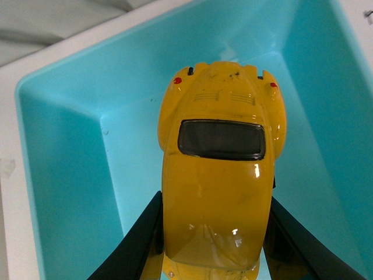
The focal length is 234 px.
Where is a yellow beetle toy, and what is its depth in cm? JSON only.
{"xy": [219, 175], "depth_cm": 7.1}
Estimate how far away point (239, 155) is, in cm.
7.1
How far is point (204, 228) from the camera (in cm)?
7.3
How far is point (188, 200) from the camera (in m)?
0.07
